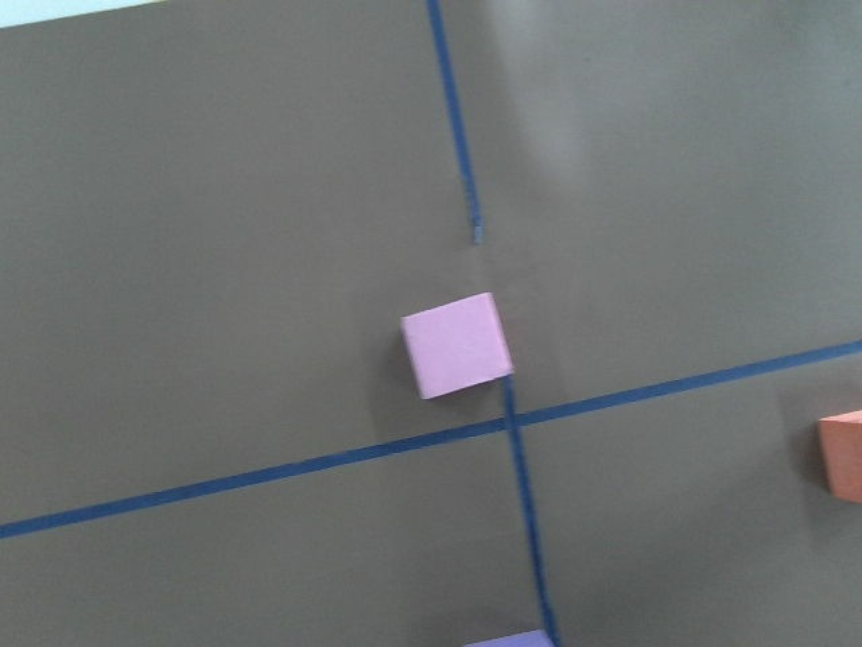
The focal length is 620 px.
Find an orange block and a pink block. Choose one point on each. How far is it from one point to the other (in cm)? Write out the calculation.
Orange block: pixel (839, 430), depth ≈ 46.4 cm
Pink block: pixel (455, 343), depth ≈ 43.2 cm
Offset across the image ≈ 29.5 cm
Depth offset = 46.4 − 43.2 = 3.2 cm
Total distance = √(offset across the image² + depth offset²) = √(29.5² + 3.2²) = 29.7 cm
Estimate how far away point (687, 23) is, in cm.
53.0
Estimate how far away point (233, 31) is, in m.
0.505
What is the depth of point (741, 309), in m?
0.508
